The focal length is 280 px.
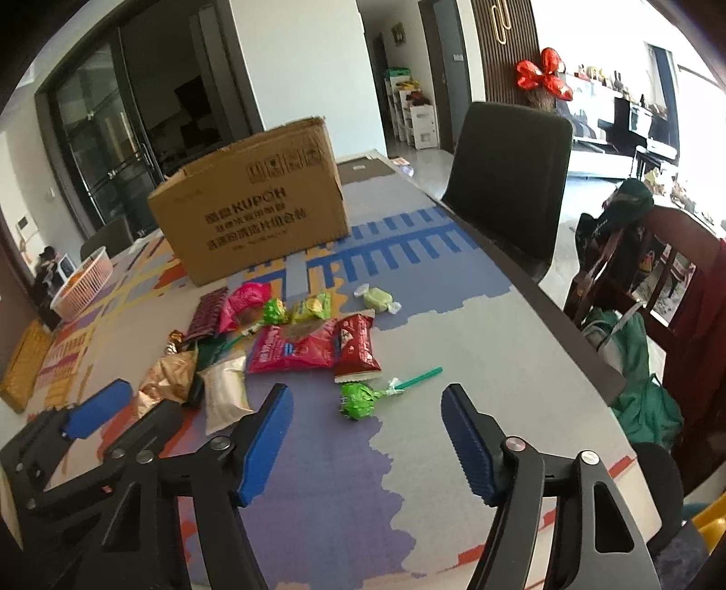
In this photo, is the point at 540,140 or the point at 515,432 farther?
the point at 540,140

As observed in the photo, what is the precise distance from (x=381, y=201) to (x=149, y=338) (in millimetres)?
404

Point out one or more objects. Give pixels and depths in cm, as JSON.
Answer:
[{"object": "bright pink crumpled wrapper", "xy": [242, 301], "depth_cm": 25.8}, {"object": "round table", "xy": [499, 317], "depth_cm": 22.3}, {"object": "maroon ridged packet", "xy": [207, 312], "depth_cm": 28.6}, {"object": "green foil-wrapped lollipop", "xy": [358, 400], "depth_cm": 17.2}, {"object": "pale green twist-wrapped candy", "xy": [376, 297], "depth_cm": 25.1}, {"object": "dark red wrapped bar", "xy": [356, 347], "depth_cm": 20.6}]

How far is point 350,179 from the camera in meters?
0.53

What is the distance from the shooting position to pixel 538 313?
0.708 ft

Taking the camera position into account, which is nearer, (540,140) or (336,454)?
(336,454)

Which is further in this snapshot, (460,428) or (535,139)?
(535,139)

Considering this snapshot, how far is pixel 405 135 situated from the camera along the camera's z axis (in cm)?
337.4

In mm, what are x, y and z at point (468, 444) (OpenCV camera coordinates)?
(33, 43, 80)

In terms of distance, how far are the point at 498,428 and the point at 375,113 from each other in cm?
156.3

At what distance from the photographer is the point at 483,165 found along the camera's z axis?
652 millimetres

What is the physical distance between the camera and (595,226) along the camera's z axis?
348 mm

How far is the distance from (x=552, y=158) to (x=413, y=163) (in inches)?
107.30

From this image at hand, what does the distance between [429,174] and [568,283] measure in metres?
1.81

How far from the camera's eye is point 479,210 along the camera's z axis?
2.388 feet

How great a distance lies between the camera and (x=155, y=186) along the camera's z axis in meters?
1.24

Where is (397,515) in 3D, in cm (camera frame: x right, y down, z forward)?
(1.8, 11.8, 13.1)

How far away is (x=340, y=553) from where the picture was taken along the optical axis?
4.63 inches
